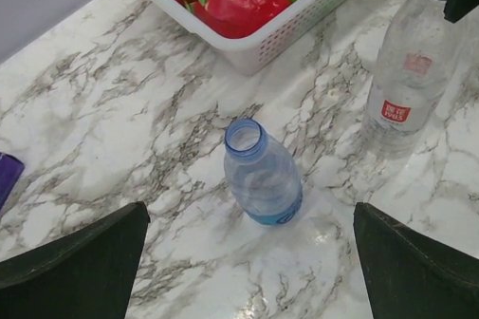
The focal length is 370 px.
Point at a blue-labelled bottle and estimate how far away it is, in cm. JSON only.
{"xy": [263, 177], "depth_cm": 29.1}
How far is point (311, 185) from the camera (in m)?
0.417
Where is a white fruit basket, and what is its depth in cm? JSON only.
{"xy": [249, 53], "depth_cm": 41.2}
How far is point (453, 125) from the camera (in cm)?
43.2
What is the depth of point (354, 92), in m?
0.461
